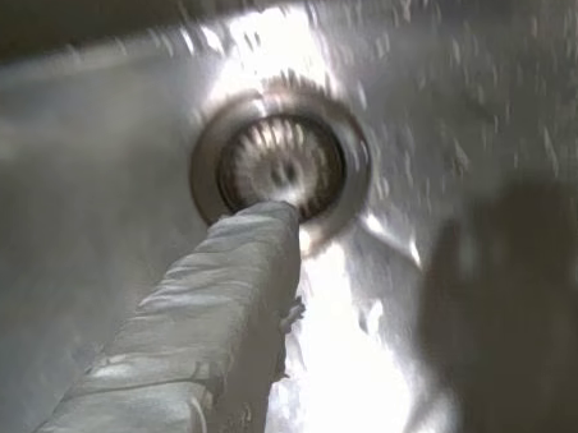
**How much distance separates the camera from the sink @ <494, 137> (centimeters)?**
55 cm

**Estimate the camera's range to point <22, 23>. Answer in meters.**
0.59 m

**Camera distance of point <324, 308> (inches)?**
22 in

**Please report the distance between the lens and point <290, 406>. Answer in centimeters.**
54 cm

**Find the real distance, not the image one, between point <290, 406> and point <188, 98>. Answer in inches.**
9 in

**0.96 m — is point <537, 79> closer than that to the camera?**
yes

